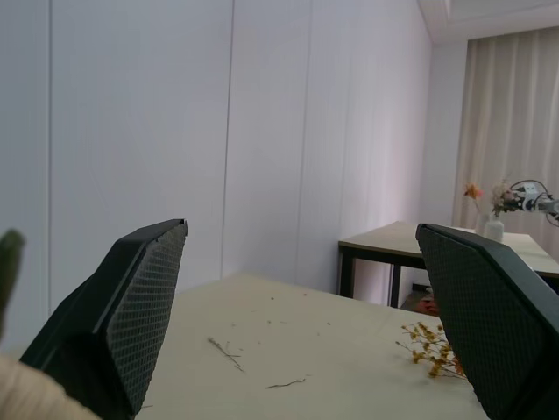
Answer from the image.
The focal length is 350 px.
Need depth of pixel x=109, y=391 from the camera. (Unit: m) about 0.064 m
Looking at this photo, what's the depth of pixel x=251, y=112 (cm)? about 83.1 cm
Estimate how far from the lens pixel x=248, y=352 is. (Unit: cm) about 48.7 cm
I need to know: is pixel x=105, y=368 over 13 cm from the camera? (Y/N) N
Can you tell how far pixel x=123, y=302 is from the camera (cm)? about 6.4 cm
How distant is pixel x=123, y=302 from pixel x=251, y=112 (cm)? about 80.8 cm
